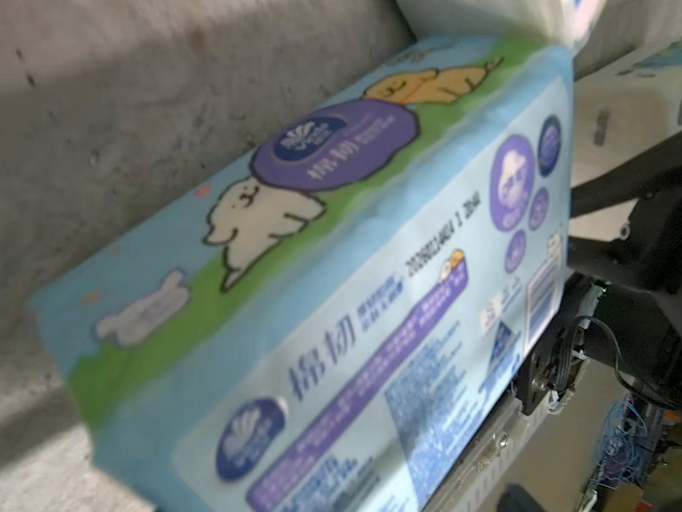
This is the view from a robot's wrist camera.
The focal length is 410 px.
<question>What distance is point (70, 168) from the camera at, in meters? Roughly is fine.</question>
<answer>0.09 m</answer>
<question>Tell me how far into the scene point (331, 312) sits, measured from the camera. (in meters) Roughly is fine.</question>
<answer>0.08 m</answer>
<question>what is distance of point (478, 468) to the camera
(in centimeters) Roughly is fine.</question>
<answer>29 cm</answer>
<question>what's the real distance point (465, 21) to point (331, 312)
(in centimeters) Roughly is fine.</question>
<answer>9 cm</answer>
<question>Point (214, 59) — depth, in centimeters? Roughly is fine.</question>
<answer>11 cm</answer>
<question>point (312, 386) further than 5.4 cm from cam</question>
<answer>yes</answer>
